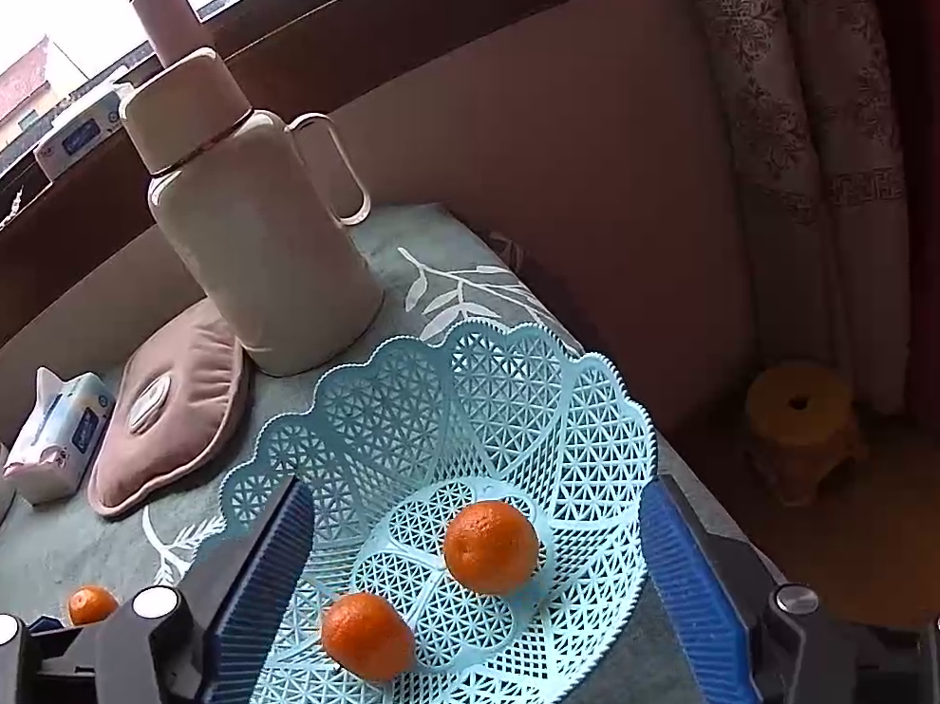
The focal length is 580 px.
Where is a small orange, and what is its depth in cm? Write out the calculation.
Pixel: (490, 547)
Edge pixels: (443, 547), (538, 547)
Span in the image = 538 - 443 = 95 px
Physical span ≈ 3.8 cm
Depth = focal length · physical span / span in the image = 580 · 3.8 / 95 = 23.2 cm
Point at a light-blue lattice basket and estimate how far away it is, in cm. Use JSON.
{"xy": [417, 433], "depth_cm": 31.1}
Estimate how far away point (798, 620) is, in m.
0.06
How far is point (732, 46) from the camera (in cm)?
64.5
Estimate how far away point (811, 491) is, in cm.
85.8
